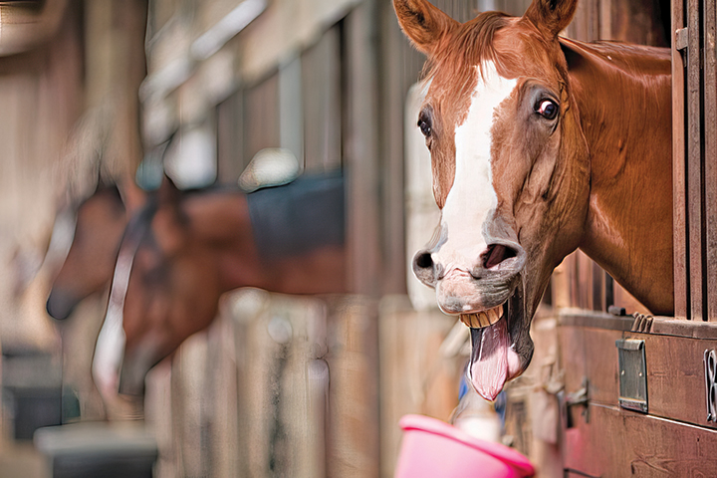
distance from camera to the metal latch @ (711, 383): 203 cm
camera range to the spot at (576, 169): 207 cm
the metal latch @ (711, 383) ↔ the spot at (576, 169) distance: 51 cm
